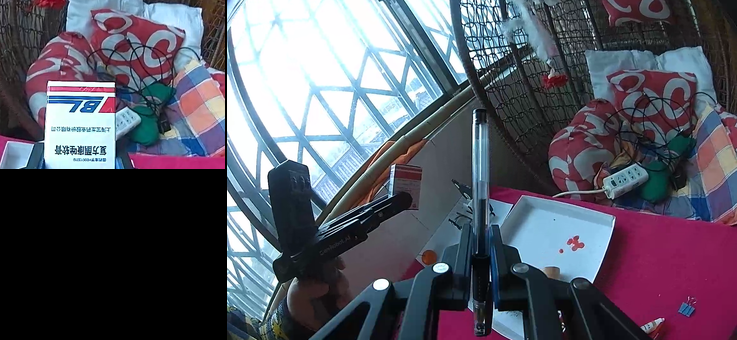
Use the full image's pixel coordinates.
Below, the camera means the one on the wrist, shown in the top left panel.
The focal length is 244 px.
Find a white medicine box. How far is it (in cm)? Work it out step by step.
Position in the image: (81, 127)
Edge pixels: (45, 132), (115, 133)
Span in the image = sqrt((115 - 45)**2 + (133 - 132)**2) = 70 px
True span ~ 3.1 cm
Depth = focal length * true span / span in the image = 244 * 3.1 / 70 = 10.8 cm
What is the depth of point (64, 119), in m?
0.107
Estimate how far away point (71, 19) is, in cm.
81.7
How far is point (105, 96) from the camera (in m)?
0.110
